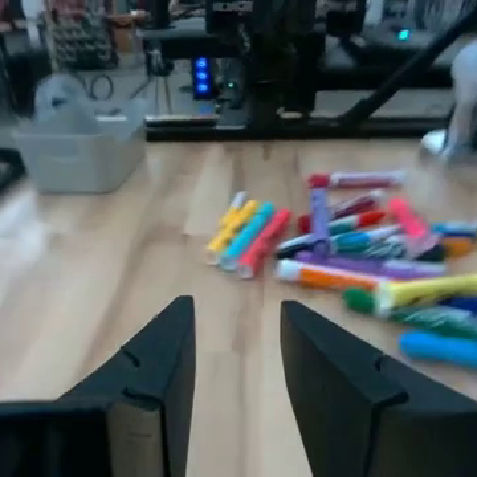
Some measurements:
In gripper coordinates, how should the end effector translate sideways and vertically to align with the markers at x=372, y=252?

Right: 158 millimetres and down: 100 millimetres

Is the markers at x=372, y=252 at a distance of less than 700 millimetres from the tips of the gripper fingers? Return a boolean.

True

